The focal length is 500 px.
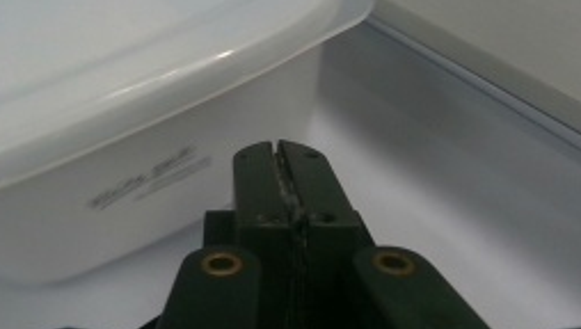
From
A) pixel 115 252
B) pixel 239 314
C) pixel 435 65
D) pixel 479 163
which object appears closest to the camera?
pixel 239 314

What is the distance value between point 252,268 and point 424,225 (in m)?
0.086

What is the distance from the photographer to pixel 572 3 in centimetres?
17.4

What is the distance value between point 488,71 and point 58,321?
147mm

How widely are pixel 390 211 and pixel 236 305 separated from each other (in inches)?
3.59

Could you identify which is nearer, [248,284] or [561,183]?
[248,284]

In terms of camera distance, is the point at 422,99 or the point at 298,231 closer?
the point at 298,231

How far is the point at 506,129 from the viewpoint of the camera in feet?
0.538

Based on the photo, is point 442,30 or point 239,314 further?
point 442,30

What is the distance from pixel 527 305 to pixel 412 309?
0.084 metres

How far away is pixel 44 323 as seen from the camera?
0.125 metres

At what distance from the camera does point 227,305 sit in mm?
63

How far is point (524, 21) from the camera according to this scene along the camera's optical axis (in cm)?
16.9

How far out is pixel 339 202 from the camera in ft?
0.283

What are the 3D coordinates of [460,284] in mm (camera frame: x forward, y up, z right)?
(136, -31, 44)

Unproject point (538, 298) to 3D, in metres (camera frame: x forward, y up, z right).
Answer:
(0.134, -0.034, 0.062)

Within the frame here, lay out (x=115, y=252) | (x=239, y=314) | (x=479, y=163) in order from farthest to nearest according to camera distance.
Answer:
1. (x=479, y=163)
2. (x=115, y=252)
3. (x=239, y=314)

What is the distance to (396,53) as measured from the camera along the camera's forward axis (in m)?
0.182

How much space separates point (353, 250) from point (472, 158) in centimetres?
9.1

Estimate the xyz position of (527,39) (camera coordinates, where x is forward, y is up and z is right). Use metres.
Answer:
(0.164, 0.039, 0.073)

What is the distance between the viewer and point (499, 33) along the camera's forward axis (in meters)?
0.166

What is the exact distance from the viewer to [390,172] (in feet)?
0.506

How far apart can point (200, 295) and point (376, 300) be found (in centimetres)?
2.3
